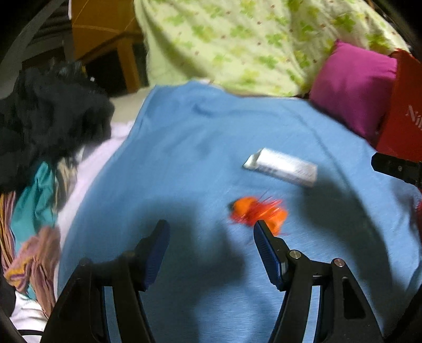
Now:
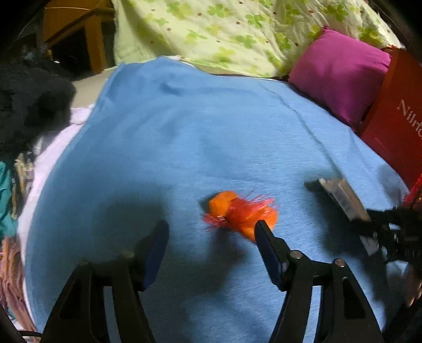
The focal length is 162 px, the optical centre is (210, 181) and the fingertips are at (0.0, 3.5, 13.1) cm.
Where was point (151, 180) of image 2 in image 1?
[188, 188]
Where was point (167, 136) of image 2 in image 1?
[201, 153]
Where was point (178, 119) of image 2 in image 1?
[210, 138]
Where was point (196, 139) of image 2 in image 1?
[225, 156]
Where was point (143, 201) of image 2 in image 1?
[180, 203]
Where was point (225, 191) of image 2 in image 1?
[248, 196]
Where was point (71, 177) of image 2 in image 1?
[115, 183]
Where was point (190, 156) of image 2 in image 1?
[221, 169]
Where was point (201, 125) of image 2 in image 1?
[229, 143]
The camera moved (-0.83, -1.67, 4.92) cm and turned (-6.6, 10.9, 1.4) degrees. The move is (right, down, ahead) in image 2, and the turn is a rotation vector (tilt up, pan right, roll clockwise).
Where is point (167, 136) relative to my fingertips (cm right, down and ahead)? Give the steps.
Match in image 1: (201, 153)
Lens distortion: small
With the camera's turn undone = (201, 153) rotated by (6.6, -10.9, -1.4) degrees = (168, 133)
Disparity in y = 133 - 136 = -3 px, too small to triangulate
Estimated depth ≈ 26.0 cm
Right of the camera ≈ -7.4 cm
Down from the camera ≈ -7.5 cm
Offset = (right, down, depth) - fingertips = (-7.4, -7.5, 26.0) - (0.0, 3.5, 13.1) = (-7.4, -11.0, 12.9) cm
Between the fingers? no
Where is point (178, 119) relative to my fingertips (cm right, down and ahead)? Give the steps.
Match in image 1: (210, 138)
Lens distortion: small
With the camera's turn undone = (210, 138) rotated by (6.6, -10.9, -1.4) degrees = (177, 117)
Disparity in y = 117 - 119 = -2 px, too small to triangulate
Estimated depth ≈ 29.4 cm
Right of the camera ≈ -6.1 cm
Down from the camera ≈ -12.0 cm
Offset = (right, down, depth) - fingertips = (-6.1, -12.0, 29.4) - (0.0, 3.5, 13.1) = (-6.1, -15.5, 16.3) cm
Between the fingers? no
